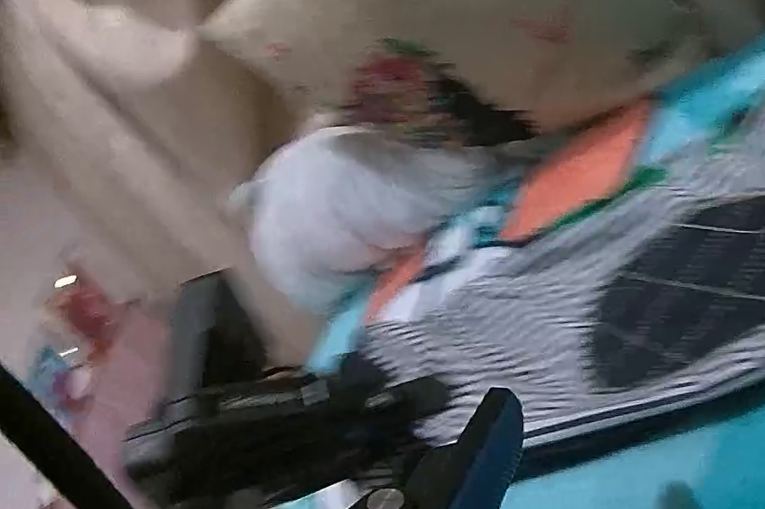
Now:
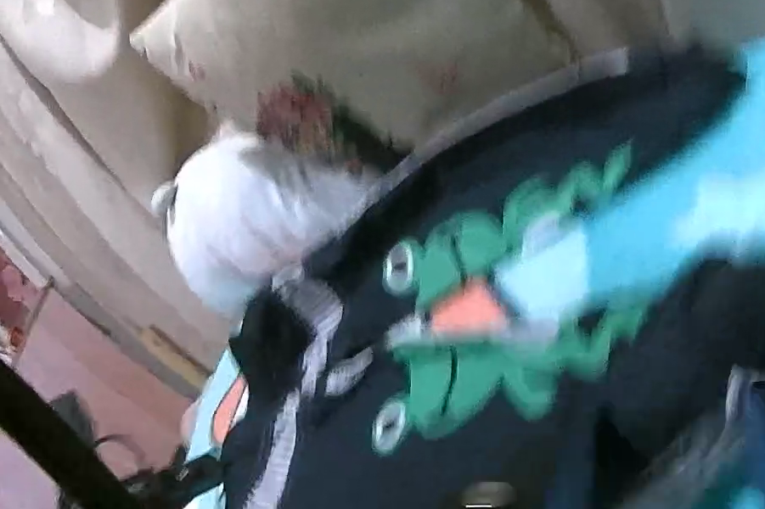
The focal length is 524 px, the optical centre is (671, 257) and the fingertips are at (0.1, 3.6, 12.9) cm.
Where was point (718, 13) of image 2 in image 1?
out of view
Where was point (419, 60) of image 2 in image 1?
[524, 13]
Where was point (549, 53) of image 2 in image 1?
[669, 4]
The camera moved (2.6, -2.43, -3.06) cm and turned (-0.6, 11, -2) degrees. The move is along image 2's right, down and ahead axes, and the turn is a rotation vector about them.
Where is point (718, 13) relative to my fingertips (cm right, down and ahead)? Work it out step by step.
Same point in image 1: out of view, so can't triangulate
Estimated depth ≈ 31.0 cm
Right of the camera ≈ 3.1 cm
Down from the camera ≈ -15.8 cm
From the fingertips = (right, down, depth) - fingertips = (3.1, -15.8, 31.0) - (0.1, 3.6, 12.9) = (3.0, -19.4, 18.1) cm
Is that point where the fingertips would close? no
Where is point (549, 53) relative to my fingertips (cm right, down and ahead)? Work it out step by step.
Same point in image 1: (669, 4)
Lens distortion: too large to triangulate
Estimated depth ≈ 32.0 cm
Right of the camera ≈ -8.0 cm
Down from the camera ≈ -13.5 cm
From the fingertips = (right, down, depth) - fingertips = (-8.0, -13.5, 32.0) - (0.1, 3.6, 12.9) = (-8.1, -17.1, 19.1) cm
Is that point where the fingertips would close? no
